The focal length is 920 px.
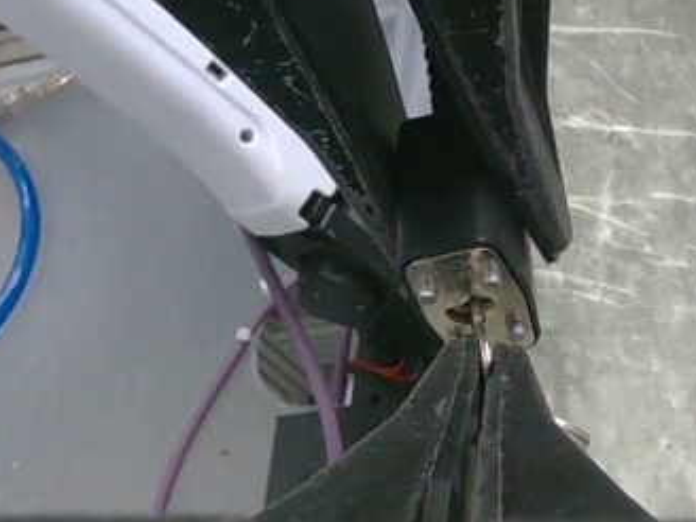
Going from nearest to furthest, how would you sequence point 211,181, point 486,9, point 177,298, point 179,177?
point 486,9, point 211,181, point 177,298, point 179,177

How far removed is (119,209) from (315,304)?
277 millimetres

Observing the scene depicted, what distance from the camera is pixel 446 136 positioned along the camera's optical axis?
6.05 inches

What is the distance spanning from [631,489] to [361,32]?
13.04 inches

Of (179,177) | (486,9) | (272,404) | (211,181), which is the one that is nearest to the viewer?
(486,9)

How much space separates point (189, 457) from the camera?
1.773 ft

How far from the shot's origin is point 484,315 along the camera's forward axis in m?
0.152

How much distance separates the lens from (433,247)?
14.4 centimetres

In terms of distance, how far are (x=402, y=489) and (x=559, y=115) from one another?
50.6 cm

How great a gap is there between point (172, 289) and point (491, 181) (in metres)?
0.488

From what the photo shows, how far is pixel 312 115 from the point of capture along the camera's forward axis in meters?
0.143

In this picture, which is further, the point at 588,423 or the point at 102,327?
the point at 102,327

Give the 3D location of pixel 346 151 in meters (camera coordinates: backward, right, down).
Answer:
(-0.149, 0.000, -0.017)

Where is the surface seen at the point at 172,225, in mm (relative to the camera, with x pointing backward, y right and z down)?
(-648, -114, -24)

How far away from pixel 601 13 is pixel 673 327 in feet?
0.800

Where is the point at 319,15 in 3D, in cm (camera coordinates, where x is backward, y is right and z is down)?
(-13.9, -0.4, -3.6)

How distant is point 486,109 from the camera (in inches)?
5.42

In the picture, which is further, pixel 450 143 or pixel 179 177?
pixel 179 177

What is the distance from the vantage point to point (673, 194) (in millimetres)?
499

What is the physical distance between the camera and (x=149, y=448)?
55.5 centimetres

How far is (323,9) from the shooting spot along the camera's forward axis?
14.3 cm

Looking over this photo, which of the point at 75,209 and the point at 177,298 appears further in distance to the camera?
the point at 75,209

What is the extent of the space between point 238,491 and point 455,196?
1.306ft
